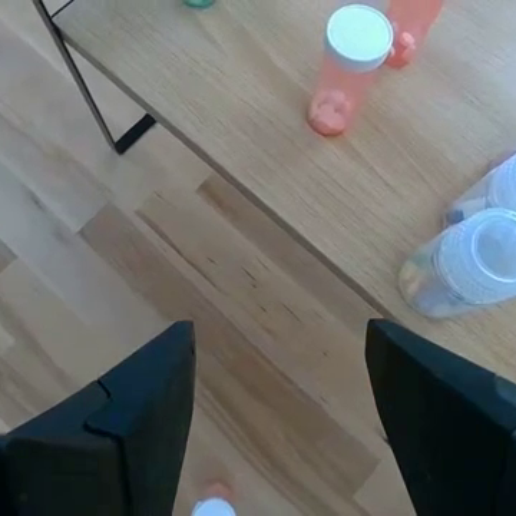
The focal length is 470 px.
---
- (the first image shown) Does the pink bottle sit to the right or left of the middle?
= right
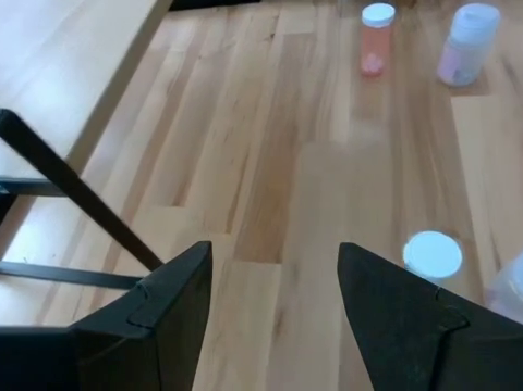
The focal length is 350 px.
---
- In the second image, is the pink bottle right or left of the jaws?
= right
